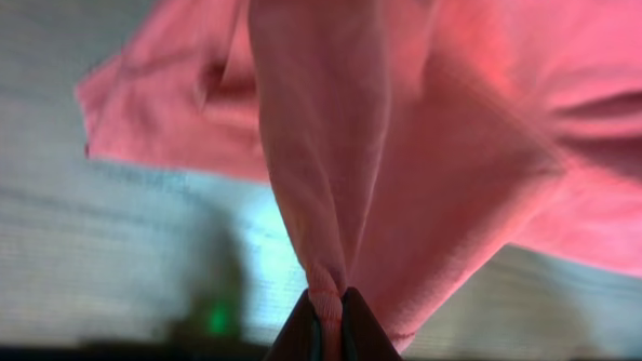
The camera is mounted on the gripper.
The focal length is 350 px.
(1) What is the distance between pixel x=72, y=135 and pixel x=298, y=281, measured point to point in centimetres? Digits only.
Solution: 18.3
(2) Estimate, in the real 3D scene, the distance from pixel x=544, y=346 to pixel x=627, y=34. Report lengths in centimetres. Digits only.
Solution: 32.2
(3) From the camera's point of view, which is nearer: pixel x=487, y=10 or pixel x=544, y=346?
Solution: pixel x=487, y=10
(4) From pixel x=423, y=30, how far is pixel x=487, y=10 in centimetres? Digits only.
Solution: 4.1
